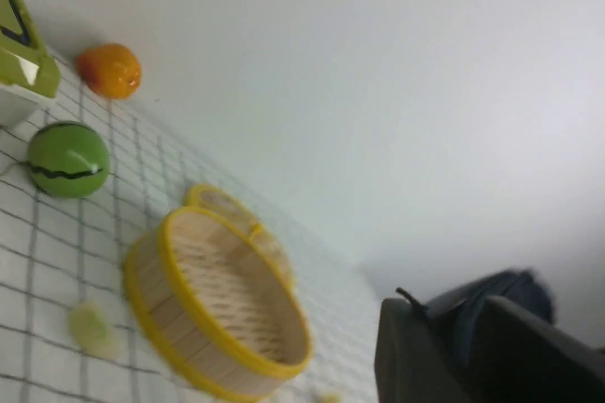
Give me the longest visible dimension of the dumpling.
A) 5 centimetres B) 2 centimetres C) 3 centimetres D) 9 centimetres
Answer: A) 5 centimetres
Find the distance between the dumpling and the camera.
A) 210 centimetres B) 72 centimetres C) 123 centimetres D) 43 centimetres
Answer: D) 43 centimetres
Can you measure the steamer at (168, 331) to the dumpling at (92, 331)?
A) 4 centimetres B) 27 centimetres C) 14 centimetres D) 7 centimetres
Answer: D) 7 centimetres
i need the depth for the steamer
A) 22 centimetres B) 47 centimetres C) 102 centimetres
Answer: B) 47 centimetres
